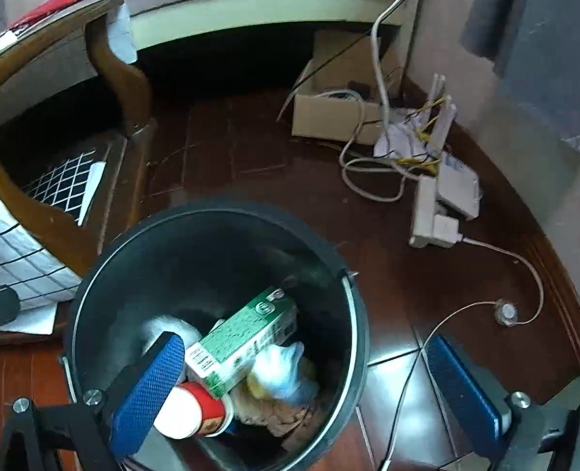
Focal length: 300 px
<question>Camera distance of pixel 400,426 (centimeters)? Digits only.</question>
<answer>33.3</answer>
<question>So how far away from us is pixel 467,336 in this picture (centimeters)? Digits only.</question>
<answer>39.9</answer>
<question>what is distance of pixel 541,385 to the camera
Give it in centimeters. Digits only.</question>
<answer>32.1</answer>
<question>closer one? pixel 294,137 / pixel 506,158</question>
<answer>pixel 506,158</answer>
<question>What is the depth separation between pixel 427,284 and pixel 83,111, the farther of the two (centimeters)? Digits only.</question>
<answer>16.3</answer>
